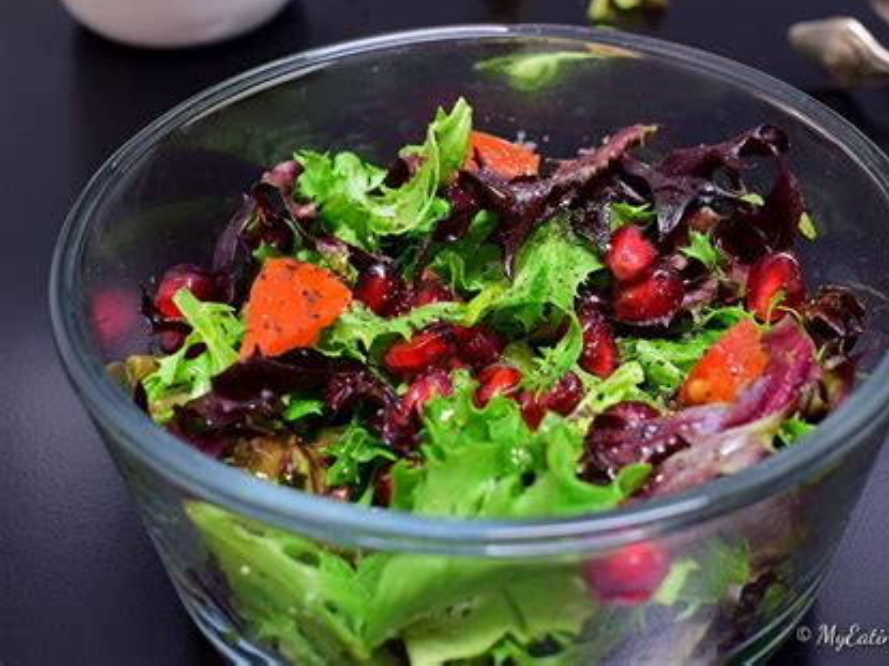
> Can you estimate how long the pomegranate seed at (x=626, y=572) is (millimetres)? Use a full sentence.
Physically, the pomegranate seed at (x=626, y=572) is about 14 mm in length.
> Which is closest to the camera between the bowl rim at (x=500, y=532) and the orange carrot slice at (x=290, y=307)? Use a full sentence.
Depth-wise, of the bowl rim at (x=500, y=532) and the orange carrot slice at (x=290, y=307), the nearer is the bowl rim.
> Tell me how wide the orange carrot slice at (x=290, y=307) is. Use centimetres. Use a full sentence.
A gripper closing on the orange carrot slice at (x=290, y=307) needs an opening of about 1.8 cm.
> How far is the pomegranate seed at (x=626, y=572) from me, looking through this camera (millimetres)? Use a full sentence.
The pomegranate seed at (x=626, y=572) lies at roughly 369 mm from the camera.
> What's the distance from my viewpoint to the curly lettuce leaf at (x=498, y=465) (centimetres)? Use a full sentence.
In this image, the depth of the curly lettuce leaf at (x=498, y=465) is roughly 38.8 cm.
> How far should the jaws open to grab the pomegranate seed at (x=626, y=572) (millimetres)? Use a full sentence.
The pomegranate seed at (x=626, y=572) is approximately 9 mm in width.
